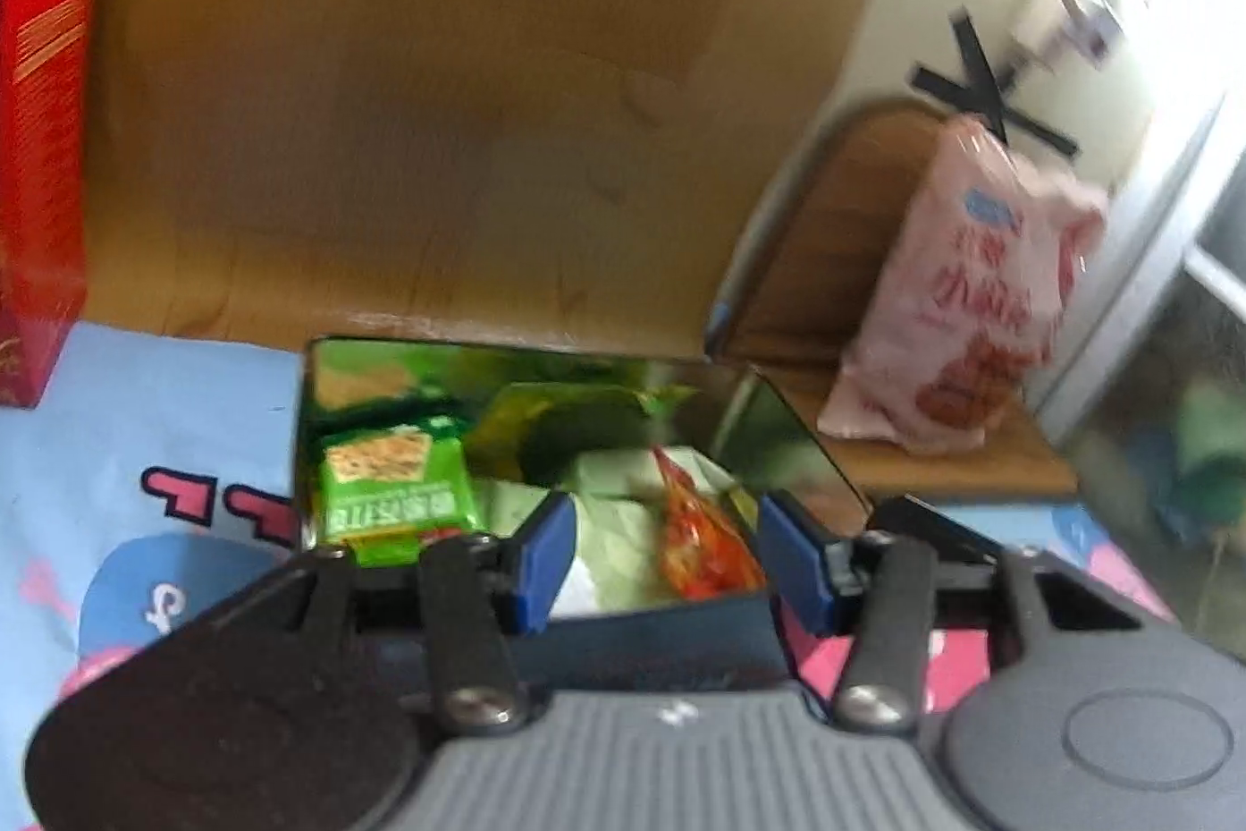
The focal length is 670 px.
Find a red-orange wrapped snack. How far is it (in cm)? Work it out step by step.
Location: (702, 543)
Edge pixels: (657, 560), (719, 509)
Apparent size = sqrt((719 - 657)^2 + (560 - 509)^2) = 80 px
Actual size: about 3.3 cm
Distance from the camera = focal length * actual size / apparent size = 670 * 3.3 / 80 = 27.6 cm
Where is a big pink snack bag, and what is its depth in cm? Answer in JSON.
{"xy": [966, 292], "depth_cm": 41.0}
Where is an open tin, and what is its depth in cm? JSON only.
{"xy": [519, 364], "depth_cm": 26.1}
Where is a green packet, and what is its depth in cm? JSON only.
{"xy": [394, 480], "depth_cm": 22.6}
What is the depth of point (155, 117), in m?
0.254
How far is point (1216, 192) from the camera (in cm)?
50.8
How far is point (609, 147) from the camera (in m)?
0.367
